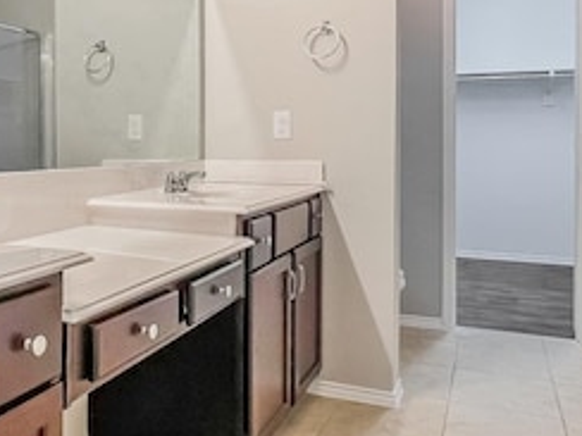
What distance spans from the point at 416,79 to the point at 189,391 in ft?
7.65

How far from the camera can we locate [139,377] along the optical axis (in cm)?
196

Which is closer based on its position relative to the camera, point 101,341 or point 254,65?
point 101,341

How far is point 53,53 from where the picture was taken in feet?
5.90

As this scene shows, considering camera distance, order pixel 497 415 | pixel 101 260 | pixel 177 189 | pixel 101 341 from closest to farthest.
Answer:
pixel 101 341, pixel 101 260, pixel 177 189, pixel 497 415

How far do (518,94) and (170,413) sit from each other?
461 centimetres

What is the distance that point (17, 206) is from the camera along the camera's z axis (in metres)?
1.64

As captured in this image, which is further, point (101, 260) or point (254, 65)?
point (254, 65)

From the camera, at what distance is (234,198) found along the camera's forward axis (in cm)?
219

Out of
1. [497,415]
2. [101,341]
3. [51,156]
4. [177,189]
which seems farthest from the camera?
[497,415]

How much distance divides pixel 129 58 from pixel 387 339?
1.48 meters

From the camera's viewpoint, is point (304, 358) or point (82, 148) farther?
point (304, 358)

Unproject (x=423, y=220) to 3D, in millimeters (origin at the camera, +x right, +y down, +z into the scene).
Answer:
(698, -19, 3636)

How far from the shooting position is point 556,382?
3.02 metres

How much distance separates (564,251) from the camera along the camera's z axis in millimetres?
5631

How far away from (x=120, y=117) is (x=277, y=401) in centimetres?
108

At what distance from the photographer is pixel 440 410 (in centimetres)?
265

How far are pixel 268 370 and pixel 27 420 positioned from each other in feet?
3.75

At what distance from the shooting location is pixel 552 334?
371cm

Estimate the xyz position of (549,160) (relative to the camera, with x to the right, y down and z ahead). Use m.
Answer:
(2.12, -0.54, 5.61)

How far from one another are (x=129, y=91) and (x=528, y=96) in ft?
14.1

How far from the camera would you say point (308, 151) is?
2598 millimetres

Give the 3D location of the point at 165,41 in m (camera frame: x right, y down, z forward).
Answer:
(-0.51, -0.72, 2.42)
